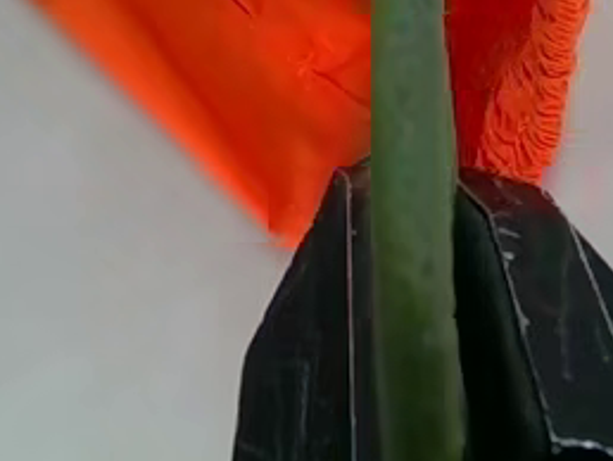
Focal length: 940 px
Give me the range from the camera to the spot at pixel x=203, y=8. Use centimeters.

About 17.7 centimeters.

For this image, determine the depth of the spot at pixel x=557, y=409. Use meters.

I'd say 0.061 meters.

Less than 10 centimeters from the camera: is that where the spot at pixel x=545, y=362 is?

Yes.

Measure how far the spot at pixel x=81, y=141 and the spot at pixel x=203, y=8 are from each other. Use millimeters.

Straight line: 39 millimeters.

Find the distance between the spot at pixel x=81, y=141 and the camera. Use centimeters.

I'd say 19.3 centimeters.

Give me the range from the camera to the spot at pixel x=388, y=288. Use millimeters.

69 millimeters.

